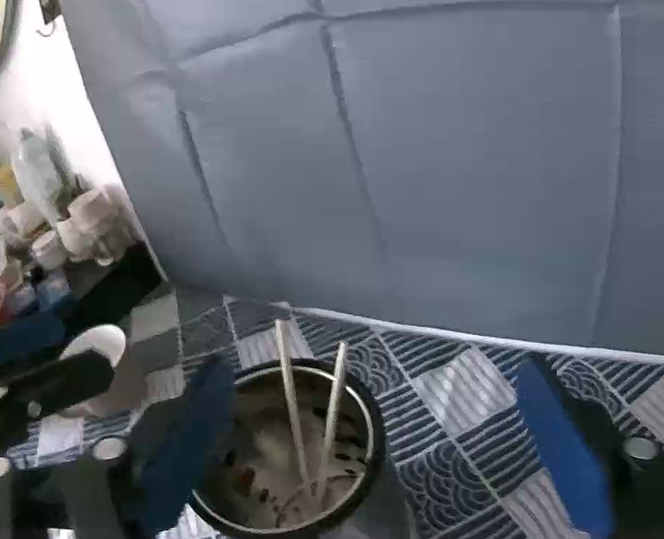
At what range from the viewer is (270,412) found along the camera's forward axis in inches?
9.57

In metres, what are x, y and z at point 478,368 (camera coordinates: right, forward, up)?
(0.139, 0.393, -0.096)

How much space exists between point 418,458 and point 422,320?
152mm

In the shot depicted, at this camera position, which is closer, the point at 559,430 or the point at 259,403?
the point at 559,430

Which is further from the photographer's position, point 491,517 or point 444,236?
point 444,236

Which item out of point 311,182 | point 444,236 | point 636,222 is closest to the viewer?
point 636,222

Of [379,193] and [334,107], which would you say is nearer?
[334,107]

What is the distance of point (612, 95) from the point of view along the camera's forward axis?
222 mm

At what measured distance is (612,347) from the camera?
347 millimetres

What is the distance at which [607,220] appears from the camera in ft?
0.905

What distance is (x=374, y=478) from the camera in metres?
0.174

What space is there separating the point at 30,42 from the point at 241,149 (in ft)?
1.482

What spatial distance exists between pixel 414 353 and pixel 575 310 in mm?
164

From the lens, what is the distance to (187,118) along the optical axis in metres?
0.420

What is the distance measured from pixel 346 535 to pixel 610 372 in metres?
0.302

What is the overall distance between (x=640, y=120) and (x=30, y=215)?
876 millimetres

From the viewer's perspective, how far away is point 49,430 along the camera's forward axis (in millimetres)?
434

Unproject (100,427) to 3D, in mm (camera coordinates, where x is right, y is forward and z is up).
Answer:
(-270, 429, -184)

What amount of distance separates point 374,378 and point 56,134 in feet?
1.997

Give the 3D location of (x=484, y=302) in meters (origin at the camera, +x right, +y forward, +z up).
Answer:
(0.141, 0.387, -0.032)

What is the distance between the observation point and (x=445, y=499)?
300mm

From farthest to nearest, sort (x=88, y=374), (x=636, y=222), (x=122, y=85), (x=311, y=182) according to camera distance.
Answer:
(x=122, y=85)
(x=311, y=182)
(x=636, y=222)
(x=88, y=374)

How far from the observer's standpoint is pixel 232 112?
38.5 centimetres
